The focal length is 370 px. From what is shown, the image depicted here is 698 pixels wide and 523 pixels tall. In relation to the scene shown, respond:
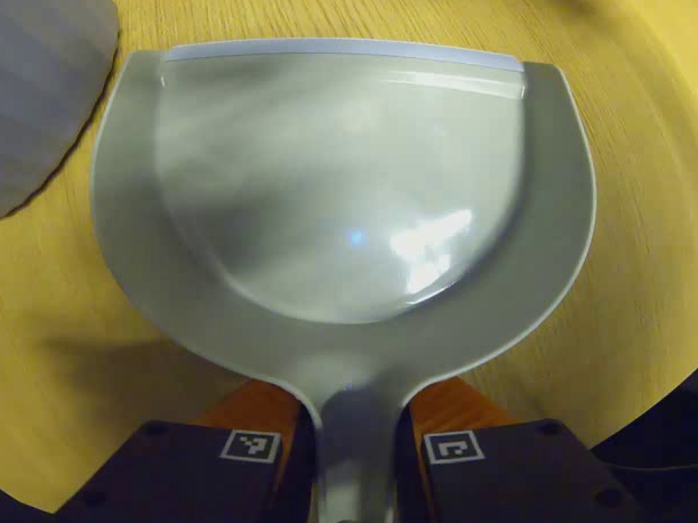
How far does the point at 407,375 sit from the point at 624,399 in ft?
0.693

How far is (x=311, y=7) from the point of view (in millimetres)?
155

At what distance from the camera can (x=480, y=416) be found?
3.67 inches

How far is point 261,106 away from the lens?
0.469ft

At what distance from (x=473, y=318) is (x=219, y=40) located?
20.0cm

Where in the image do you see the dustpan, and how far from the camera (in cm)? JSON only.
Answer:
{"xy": [341, 184], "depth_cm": 15.0}

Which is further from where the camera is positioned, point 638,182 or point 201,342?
point 638,182

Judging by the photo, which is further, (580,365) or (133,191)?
(580,365)

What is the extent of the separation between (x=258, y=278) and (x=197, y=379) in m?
0.077

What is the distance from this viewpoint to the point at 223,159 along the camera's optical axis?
14.5 cm

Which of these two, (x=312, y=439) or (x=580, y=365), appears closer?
(x=312, y=439)

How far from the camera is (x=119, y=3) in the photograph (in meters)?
0.147

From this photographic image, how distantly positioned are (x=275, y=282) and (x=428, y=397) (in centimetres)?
8.1

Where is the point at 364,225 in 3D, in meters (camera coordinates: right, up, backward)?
(0.007, 0.017, -0.152)

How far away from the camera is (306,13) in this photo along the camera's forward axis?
0.156 m

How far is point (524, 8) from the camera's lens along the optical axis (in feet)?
0.534

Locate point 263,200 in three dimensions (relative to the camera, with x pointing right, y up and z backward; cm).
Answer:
(-3.6, 2.9, -14.9)

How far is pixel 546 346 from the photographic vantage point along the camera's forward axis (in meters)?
0.184
